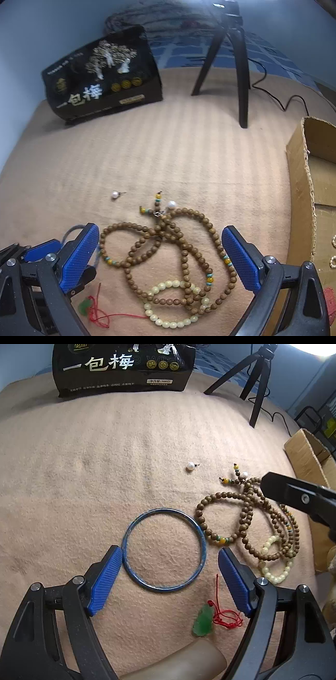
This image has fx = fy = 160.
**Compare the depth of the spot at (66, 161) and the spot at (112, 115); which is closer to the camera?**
The spot at (66, 161) is the nearer one.

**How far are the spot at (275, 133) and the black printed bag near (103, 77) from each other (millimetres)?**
Close to 308 millimeters.

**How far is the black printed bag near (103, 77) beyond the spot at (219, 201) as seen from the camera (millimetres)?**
That's about 75 millimeters.

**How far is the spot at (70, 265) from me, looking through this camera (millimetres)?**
That's 58 millimeters.

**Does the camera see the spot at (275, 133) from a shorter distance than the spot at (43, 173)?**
Yes.

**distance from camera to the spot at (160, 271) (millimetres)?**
It's about 135 millimeters away.

